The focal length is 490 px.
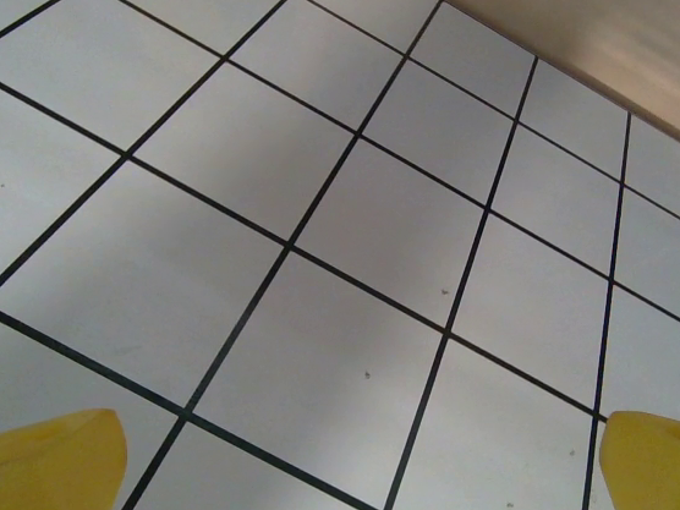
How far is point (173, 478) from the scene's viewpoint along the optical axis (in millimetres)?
198

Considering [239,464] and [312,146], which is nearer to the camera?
[239,464]

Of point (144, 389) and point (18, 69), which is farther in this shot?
point (18, 69)

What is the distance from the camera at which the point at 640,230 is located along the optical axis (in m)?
0.36

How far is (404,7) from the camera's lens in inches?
15.86

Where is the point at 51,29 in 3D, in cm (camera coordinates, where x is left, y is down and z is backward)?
(16.9, -13.2, -28.7)

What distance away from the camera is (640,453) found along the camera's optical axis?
0.08 metres

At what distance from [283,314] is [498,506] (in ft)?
0.46

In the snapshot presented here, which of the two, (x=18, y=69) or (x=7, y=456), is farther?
(x=18, y=69)

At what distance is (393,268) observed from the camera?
0.28 m

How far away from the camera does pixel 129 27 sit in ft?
1.00

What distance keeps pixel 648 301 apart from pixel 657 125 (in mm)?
218

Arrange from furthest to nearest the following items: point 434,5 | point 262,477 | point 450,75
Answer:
1. point 434,5
2. point 450,75
3. point 262,477

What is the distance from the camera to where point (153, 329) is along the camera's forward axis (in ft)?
0.73

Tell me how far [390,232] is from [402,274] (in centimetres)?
2.8

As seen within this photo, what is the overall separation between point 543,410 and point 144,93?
0.29 m

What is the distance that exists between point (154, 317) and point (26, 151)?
111 millimetres

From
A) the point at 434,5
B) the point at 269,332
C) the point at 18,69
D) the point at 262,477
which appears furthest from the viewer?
the point at 434,5

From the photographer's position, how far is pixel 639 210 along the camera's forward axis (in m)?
0.37

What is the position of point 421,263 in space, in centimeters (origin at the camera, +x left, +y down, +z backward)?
(-4.8, 0.5, -28.5)

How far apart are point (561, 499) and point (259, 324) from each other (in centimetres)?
17.8

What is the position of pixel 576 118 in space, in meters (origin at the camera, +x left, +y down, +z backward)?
(-0.200, -0.116, -0.402)

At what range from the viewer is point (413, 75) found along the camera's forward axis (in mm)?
365
